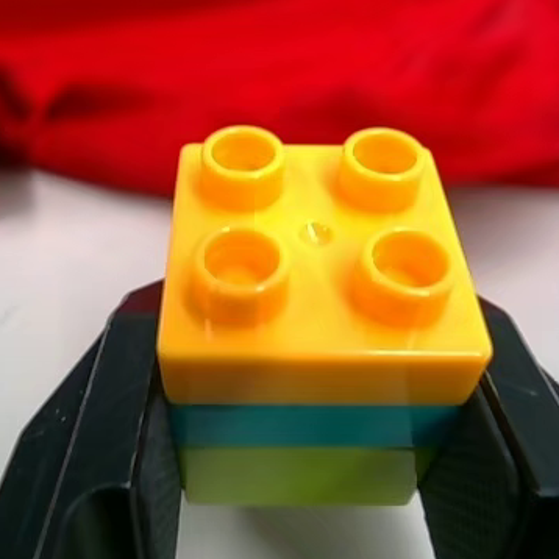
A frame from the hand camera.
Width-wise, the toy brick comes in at 3cm.
